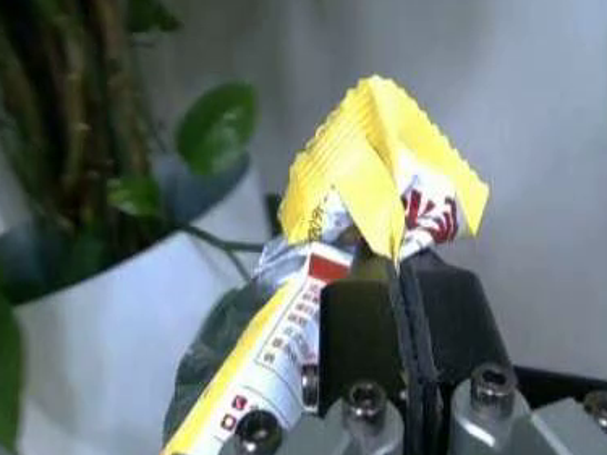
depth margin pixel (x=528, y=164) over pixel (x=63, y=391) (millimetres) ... 185
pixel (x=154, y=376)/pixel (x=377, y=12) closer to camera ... pixel (x=154, y=376)
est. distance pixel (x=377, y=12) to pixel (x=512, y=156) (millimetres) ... 255
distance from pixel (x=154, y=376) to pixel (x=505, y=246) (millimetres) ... 535
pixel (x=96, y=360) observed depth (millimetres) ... 542
